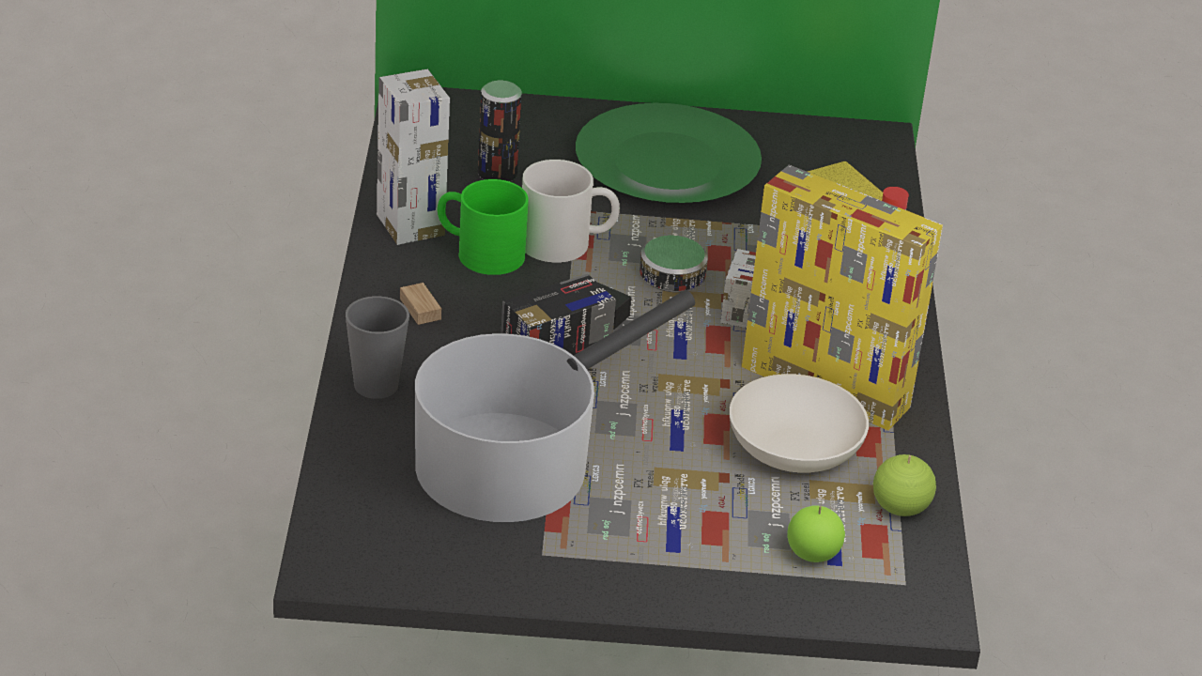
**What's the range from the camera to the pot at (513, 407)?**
about 9.4 ft

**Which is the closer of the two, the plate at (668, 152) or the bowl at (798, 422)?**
the bowl

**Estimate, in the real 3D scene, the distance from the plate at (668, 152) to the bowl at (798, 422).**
about 2.0 ft

